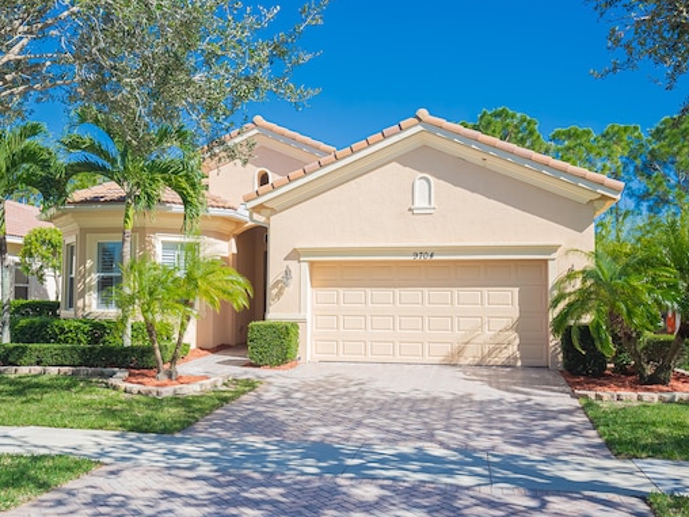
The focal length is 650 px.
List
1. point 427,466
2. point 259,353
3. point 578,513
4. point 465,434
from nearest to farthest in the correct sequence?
point 578,513
point 427,466
point 465,434
point 259,353

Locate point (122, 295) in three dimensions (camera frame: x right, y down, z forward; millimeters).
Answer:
(-3933, 649, 11365)

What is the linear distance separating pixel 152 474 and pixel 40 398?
5.12 metres

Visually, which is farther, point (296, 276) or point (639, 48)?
point (296, 276)

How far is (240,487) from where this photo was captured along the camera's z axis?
6185mm

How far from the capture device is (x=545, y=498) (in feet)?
19.6

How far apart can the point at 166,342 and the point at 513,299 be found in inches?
307

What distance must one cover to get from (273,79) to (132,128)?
1950mm

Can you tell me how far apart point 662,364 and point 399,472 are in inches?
285

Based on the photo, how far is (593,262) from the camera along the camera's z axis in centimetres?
1412

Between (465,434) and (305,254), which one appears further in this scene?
(305,254)

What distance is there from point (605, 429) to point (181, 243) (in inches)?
450

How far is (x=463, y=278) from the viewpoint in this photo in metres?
15.4

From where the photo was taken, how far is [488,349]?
49.8ft

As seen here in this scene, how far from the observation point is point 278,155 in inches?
807

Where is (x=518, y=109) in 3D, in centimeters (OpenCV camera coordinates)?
(850, -729, 3229)

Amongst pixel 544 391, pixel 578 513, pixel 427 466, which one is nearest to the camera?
pixel 578 513

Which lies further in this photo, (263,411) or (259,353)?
(259,353)

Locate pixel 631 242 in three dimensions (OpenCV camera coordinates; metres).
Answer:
(5.87, -0.33, 13.62)

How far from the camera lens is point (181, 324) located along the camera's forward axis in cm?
1178

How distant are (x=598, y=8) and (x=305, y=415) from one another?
6.68 meters

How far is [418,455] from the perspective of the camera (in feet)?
24.5

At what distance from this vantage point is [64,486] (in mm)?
6076
